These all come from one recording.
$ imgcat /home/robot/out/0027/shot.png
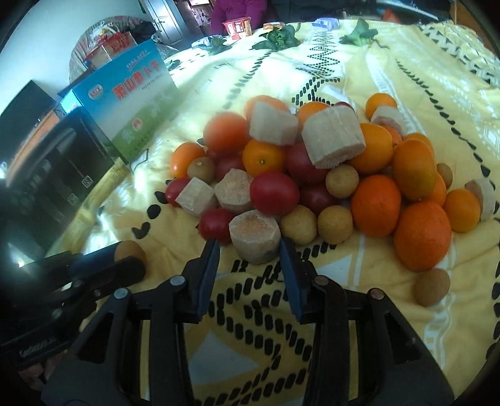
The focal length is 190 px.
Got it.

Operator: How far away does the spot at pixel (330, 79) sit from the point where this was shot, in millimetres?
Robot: 193 mm.
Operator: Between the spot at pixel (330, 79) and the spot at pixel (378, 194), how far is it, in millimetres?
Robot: 183 mm.
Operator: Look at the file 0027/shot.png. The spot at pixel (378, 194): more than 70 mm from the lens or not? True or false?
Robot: True.
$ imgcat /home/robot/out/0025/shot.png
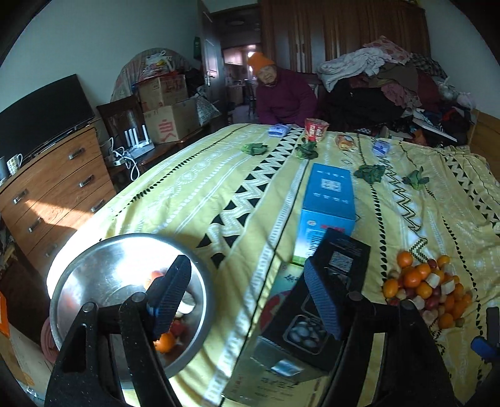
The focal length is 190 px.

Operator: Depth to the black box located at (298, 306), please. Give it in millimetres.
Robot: 155 mm.
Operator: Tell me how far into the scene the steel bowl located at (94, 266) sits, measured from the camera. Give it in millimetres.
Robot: 262 mm.
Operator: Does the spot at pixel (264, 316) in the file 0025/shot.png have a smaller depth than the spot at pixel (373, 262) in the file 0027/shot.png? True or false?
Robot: False.
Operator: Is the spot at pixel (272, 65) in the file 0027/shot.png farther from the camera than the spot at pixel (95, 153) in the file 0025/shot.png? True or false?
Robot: False.
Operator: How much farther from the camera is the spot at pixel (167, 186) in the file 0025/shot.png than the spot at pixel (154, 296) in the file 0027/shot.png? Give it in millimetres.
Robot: 537 mm.
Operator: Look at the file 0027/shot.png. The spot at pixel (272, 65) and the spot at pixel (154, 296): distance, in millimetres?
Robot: 359 mm.
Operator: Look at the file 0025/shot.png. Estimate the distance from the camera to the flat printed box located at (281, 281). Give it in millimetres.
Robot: 285 mm.
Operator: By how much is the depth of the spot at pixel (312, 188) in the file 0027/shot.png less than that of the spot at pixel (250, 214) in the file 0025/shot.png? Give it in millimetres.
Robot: 351 mm.
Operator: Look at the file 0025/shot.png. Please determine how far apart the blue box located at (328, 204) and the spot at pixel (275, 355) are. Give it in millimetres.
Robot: 210 mm.
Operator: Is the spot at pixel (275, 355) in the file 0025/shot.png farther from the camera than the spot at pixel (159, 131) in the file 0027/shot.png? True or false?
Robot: False.
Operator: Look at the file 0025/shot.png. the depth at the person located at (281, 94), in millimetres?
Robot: 1204 mm.
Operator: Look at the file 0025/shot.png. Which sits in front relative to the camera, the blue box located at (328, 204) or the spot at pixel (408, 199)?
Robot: The blue box located at (328, 204).
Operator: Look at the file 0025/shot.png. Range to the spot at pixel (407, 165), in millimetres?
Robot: 706 mm.
